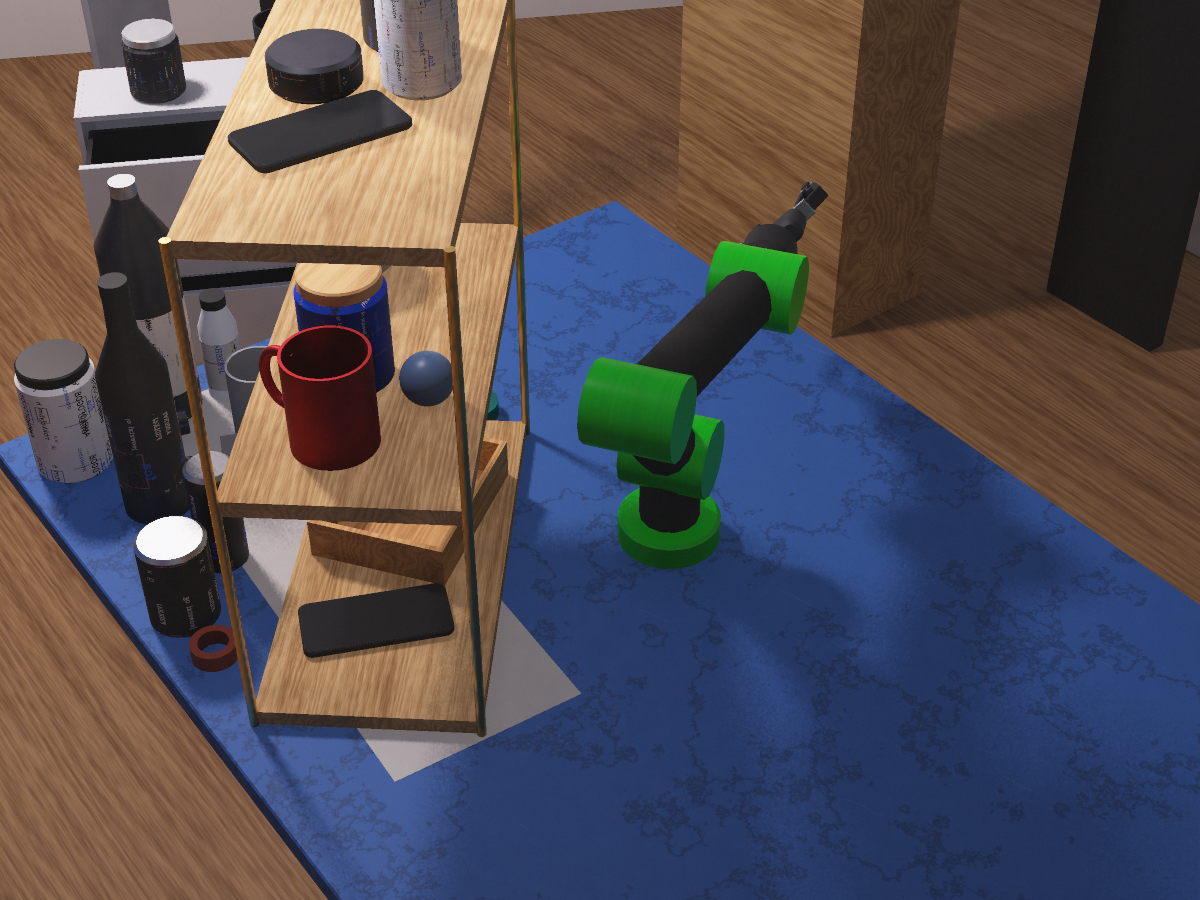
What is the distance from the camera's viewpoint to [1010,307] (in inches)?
142.22

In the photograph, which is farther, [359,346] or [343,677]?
[343,677]

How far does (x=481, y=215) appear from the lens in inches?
153.23

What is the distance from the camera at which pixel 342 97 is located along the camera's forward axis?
156.7cm

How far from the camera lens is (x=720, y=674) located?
1.797 meters

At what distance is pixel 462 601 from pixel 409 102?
54.9 cm

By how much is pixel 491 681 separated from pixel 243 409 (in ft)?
1.553

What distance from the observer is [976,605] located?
187.3 centimetres

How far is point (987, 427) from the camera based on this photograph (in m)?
3.309

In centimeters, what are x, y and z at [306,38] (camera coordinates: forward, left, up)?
(158.5, 26.3, 36.8)

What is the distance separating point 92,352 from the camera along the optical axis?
350.1 cm

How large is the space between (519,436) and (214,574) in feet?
1.348

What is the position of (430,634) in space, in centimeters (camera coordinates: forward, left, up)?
(180.8, 17.3, -18.8)

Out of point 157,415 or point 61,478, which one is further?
point 61,478

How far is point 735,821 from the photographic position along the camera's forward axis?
165.2cm

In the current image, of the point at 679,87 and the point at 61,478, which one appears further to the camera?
the point at 679,87

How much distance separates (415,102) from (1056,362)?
2.178 m
